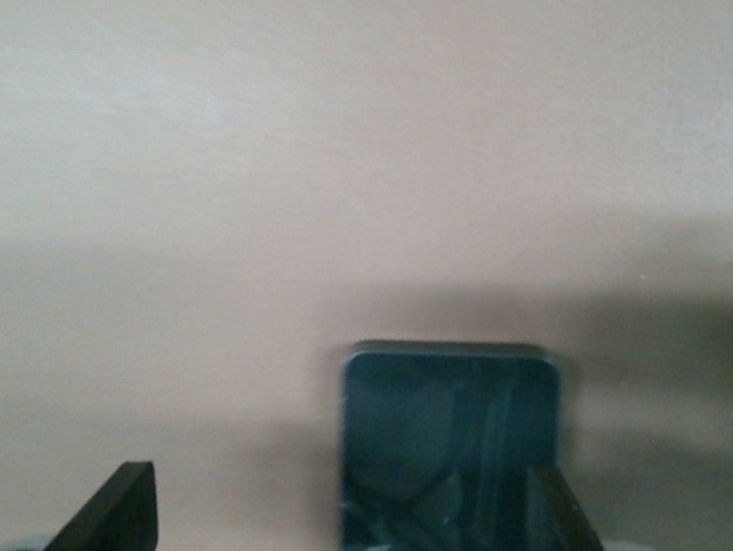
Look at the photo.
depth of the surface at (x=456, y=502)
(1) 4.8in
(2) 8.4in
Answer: 2
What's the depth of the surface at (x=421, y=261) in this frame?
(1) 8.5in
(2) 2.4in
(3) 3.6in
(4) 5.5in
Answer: 1
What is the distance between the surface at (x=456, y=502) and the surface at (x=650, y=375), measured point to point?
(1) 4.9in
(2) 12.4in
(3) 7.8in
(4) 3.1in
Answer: 4
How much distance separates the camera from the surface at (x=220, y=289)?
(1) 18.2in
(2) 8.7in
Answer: 2
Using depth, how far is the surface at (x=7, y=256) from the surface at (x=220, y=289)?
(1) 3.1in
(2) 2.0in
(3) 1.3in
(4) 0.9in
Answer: 1
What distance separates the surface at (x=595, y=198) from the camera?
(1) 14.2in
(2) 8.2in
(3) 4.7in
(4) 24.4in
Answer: 2
